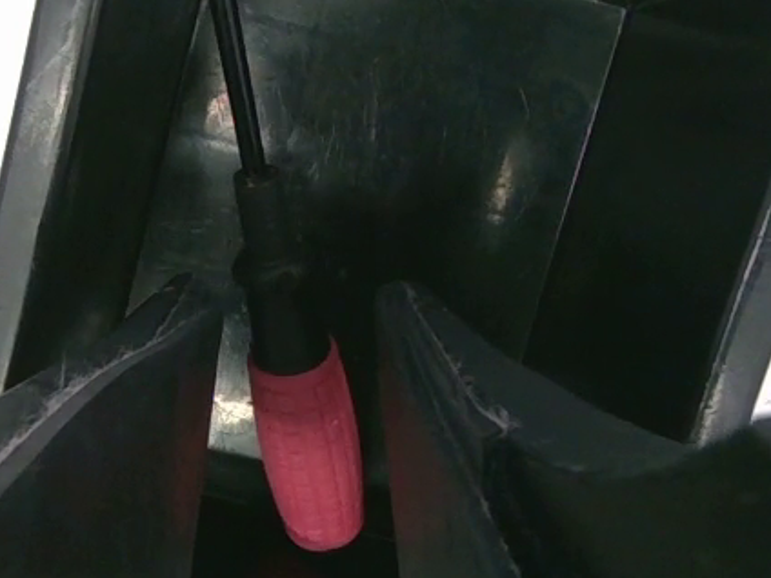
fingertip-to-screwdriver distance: 3 centimeters
